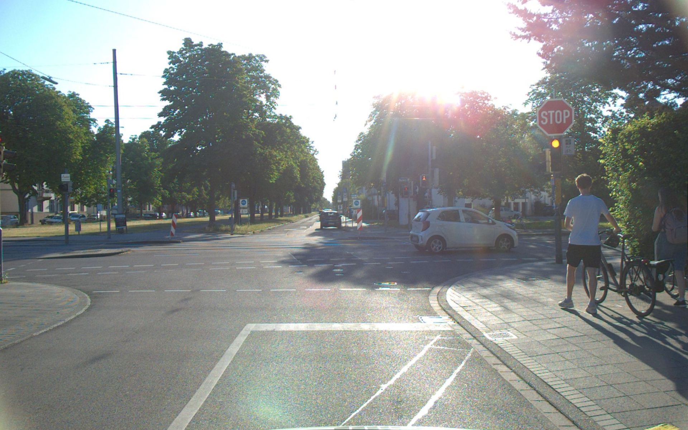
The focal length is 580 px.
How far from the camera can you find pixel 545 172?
127 feet

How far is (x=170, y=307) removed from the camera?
30.1 ft

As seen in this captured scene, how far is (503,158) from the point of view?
37145mm

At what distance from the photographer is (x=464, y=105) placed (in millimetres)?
38023

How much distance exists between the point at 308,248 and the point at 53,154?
50.6 meters

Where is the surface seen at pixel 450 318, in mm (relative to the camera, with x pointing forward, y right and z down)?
(8675, 1520, 1520)

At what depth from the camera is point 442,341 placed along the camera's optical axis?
279 inches

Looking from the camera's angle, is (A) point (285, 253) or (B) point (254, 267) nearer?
(B) point (254, 267)

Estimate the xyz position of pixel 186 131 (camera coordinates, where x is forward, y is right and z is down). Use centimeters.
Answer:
(4080, -1148, -539)

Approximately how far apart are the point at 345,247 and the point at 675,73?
1190 cm

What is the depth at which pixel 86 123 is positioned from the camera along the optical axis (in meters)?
73.0

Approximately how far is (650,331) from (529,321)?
1.53 meters

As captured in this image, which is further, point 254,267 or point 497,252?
point 497,252

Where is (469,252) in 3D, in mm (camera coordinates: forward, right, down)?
(18927, 3928, 1270)

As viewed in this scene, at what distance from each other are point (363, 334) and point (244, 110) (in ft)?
126

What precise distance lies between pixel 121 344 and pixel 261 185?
58423 mm

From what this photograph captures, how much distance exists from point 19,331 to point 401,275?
832 cm

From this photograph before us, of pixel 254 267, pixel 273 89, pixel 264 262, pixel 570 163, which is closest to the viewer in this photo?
pixel 254 267

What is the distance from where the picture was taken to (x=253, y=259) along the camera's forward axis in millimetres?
17643

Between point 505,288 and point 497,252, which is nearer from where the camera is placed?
point 505,288

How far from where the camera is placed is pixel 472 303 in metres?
9.58

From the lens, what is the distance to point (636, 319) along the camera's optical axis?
24.5ft

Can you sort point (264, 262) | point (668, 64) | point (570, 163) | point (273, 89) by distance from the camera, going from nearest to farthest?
point (668, 64), point (264, 262), point (570, 163), point (273, 89)
